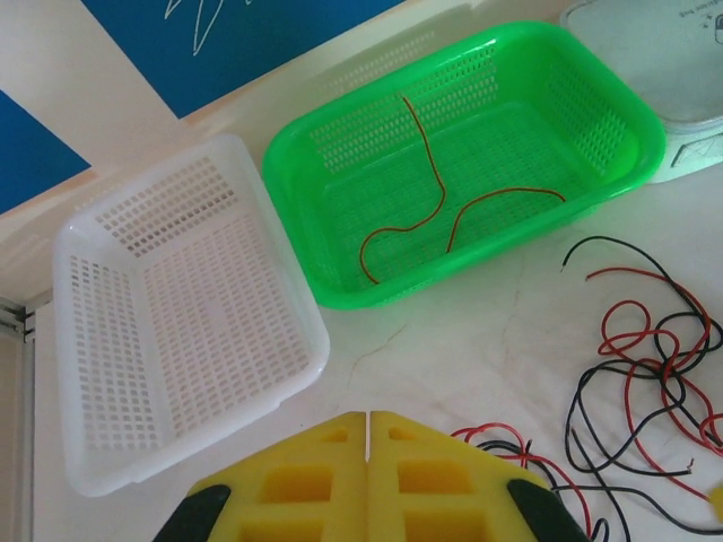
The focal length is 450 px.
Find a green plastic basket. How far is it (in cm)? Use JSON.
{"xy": [517, 107], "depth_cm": 57.0}
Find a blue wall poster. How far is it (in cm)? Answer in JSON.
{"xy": [197, 50], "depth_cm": 48.9}
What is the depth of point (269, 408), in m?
0.37
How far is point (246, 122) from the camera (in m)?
0.58
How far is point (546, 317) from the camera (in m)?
0.45
